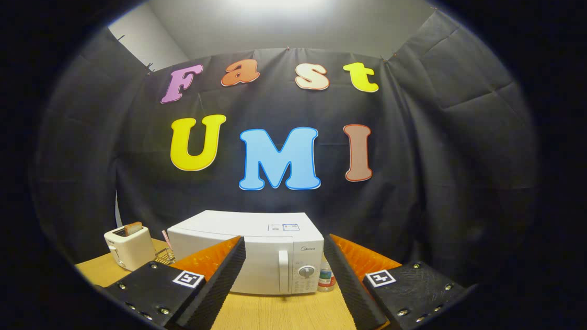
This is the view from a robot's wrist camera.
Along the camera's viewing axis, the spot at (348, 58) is 0.850m out.
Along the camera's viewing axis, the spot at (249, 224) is 0.443m out.
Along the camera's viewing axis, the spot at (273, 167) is 0.716m out.
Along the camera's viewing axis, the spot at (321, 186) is 0.718m out.
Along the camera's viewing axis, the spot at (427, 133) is 0.611m out.
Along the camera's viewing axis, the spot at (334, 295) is 0.343m out.
